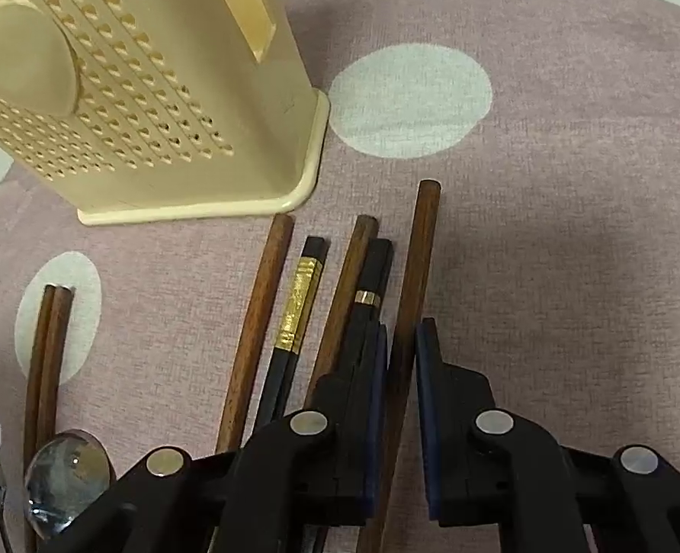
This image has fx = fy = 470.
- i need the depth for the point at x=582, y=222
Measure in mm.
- 139 mm
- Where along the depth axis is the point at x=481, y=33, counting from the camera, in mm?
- 186 mm
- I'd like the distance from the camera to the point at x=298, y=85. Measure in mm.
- 166 mm
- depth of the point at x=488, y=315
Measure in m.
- 0.138 m
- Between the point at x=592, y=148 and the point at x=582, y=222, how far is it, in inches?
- 1.3 in
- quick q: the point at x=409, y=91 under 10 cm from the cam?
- no
